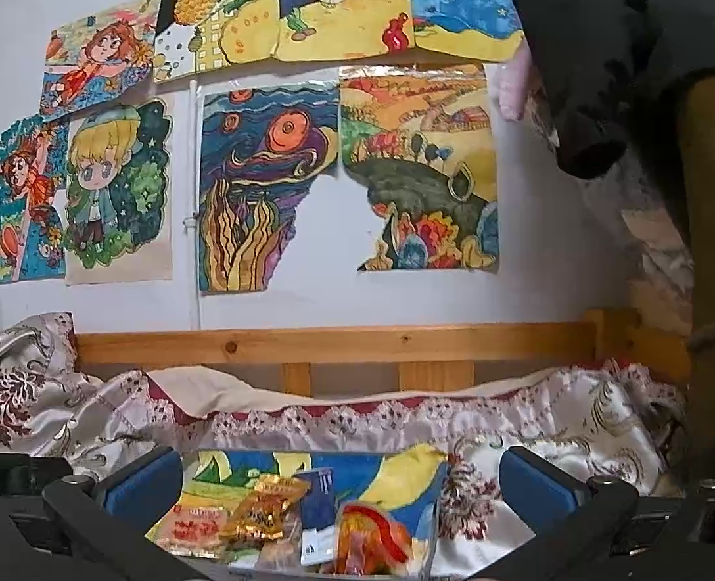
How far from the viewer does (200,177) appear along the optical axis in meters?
0.86

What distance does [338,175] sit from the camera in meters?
0.83

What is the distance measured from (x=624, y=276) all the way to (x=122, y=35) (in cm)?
109.9

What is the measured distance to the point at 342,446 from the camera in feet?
2.16

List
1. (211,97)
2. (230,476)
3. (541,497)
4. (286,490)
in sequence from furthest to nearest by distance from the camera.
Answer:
(211,97) > (230,476) > (286,490) > (541,497)

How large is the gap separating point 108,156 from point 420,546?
889mm

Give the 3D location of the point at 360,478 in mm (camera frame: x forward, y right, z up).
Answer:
(593, 5, -238)

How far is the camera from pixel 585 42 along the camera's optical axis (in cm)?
41.0

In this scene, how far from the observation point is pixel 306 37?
821mm

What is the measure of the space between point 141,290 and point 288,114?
1.403 feet

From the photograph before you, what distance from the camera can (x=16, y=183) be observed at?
2.965 ft

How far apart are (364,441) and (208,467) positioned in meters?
0.23

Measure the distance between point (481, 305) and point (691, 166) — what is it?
482 mm

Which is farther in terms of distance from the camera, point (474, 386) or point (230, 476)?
point (474, 386)

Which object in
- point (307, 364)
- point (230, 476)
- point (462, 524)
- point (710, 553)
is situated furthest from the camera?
point (307, 364)

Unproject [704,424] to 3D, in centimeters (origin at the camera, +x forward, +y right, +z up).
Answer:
(30.2, 27.2, -9.7)

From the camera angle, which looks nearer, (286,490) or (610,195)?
(286,490)

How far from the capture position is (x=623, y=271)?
779mm

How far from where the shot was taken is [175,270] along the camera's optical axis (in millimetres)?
867

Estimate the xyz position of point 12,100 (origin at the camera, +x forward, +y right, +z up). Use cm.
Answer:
(90.2, -81.7, 47.8)

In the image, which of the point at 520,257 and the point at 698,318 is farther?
the point at 520,257

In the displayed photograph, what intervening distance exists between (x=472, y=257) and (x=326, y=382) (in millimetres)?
322

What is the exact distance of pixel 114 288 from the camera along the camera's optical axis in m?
0.88
